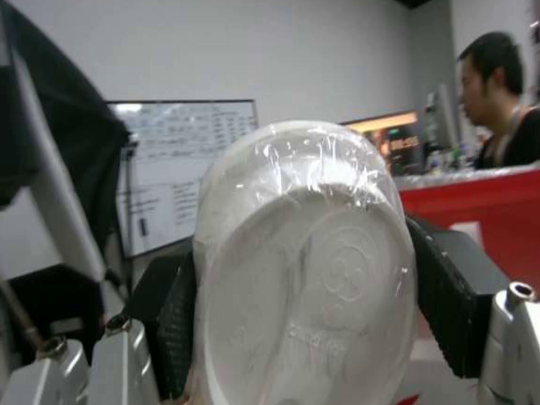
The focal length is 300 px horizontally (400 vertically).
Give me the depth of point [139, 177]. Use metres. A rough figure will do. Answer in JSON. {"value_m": 2.31}
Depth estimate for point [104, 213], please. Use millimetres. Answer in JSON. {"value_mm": 1073}
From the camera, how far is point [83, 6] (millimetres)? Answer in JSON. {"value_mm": 2277}
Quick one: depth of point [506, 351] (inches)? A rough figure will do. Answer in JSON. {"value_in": 3}
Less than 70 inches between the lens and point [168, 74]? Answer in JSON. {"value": false}
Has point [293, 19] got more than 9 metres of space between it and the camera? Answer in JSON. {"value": false}
